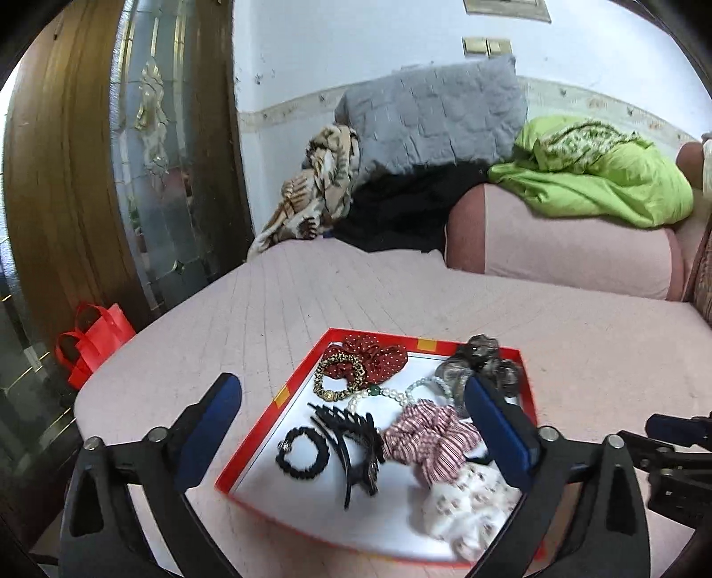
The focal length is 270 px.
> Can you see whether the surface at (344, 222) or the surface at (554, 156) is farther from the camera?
surface at (344, 222)
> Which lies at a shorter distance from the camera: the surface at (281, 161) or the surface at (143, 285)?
surface at (143, 285)
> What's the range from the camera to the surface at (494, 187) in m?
0.628
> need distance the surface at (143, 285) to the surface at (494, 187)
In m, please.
1.133
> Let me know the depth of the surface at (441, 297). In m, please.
0.503
